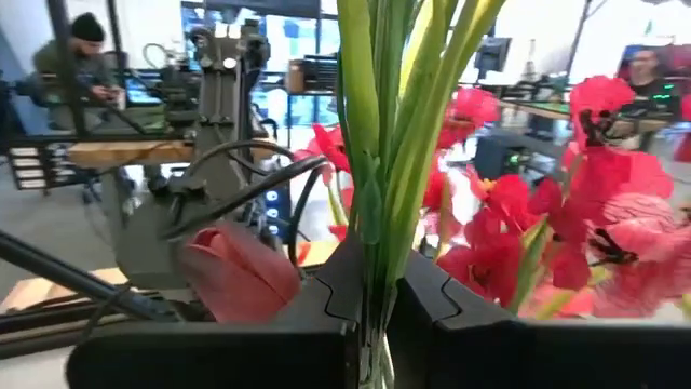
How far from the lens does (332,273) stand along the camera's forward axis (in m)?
0.076

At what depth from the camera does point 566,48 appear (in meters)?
3.807

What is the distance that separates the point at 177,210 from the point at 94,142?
67.07 inches

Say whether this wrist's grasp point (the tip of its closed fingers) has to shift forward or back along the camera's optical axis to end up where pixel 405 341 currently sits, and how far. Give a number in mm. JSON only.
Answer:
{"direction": "back", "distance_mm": 33}

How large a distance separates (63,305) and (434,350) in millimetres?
668

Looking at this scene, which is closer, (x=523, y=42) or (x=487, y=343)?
(x=487, y=343)

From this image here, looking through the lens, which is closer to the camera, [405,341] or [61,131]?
[405,341]

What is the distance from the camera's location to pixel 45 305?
531 millimetres

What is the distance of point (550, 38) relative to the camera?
383.5cm

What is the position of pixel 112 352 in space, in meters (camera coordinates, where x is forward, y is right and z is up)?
(0.033, -0.022, -0.015)

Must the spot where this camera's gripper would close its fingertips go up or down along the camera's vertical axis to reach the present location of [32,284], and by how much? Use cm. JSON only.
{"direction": "down", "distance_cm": 13.0}

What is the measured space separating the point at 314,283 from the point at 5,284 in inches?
26.84

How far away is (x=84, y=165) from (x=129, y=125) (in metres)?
0.300

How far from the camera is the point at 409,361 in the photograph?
0.073 metres

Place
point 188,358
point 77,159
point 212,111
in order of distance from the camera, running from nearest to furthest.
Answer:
point 188,358 → point 212,111 → point 77,159

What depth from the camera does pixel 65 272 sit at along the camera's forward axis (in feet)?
1.482

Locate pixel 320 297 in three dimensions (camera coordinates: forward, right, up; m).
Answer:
(0.065, -0.005, -0.019)

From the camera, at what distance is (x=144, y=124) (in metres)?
1.621

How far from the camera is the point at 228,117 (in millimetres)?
320

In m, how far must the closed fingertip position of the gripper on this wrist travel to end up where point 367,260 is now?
0.025

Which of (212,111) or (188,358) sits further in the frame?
(212,111)

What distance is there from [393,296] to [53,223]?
278.6 centimetres

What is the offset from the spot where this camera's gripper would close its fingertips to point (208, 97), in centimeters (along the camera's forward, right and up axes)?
(21.4, -13.8, 10.8)

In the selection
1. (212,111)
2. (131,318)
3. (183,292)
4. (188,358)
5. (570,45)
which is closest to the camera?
(188,358)

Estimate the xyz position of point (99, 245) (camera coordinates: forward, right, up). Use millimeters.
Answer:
(1971, -1405, -294)

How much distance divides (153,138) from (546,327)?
1796 millimetres

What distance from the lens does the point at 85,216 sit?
2260 mm
